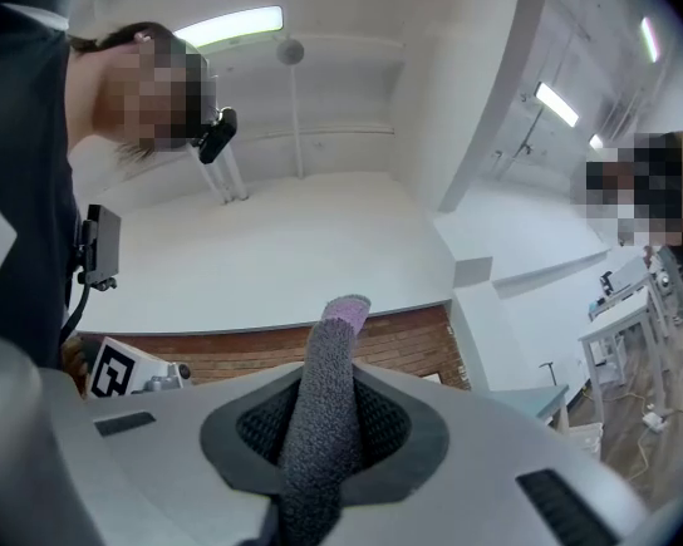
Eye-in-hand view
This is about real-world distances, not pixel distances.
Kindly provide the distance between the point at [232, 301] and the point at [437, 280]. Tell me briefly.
~1.56 m
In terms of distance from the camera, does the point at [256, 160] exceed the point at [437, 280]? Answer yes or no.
Yes
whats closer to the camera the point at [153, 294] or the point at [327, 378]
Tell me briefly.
That would be the point at [327, 378].
